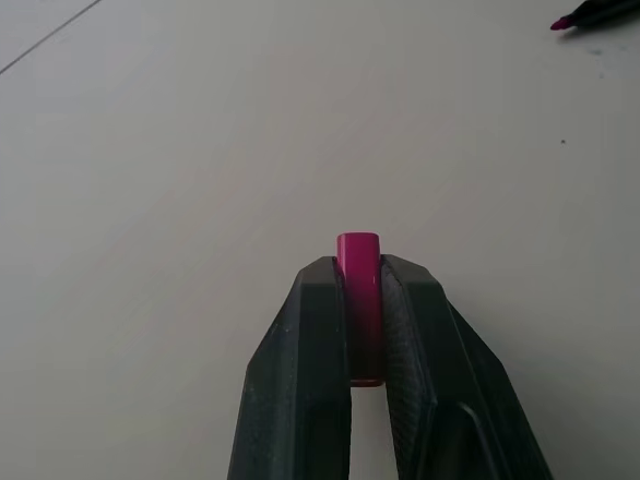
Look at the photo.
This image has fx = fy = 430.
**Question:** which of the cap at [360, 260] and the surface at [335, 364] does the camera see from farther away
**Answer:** the cap at [360, 260]

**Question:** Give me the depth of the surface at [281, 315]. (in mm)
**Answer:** 74mm

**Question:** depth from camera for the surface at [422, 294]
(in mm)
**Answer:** 74mm

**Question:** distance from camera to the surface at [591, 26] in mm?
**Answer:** 168mm

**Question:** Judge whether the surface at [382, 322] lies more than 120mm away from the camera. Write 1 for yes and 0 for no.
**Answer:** 0

